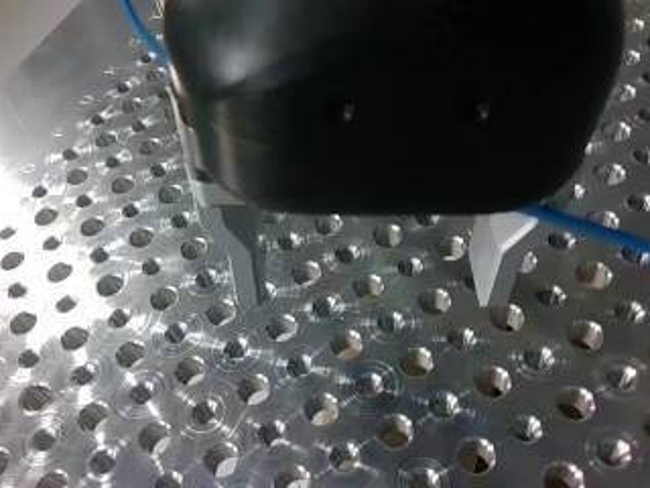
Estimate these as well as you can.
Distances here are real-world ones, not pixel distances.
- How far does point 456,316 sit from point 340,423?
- approx 44 mm
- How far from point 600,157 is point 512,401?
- roughly 91 mm
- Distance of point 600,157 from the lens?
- Roughly 200 mm.
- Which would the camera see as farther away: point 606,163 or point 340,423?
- The more distant is point 606,163.
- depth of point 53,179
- The camera is 233 mm from point 53,179.
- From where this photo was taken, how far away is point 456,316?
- Somewhere near 173 mm.
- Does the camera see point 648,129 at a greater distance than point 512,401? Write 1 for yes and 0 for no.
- 1
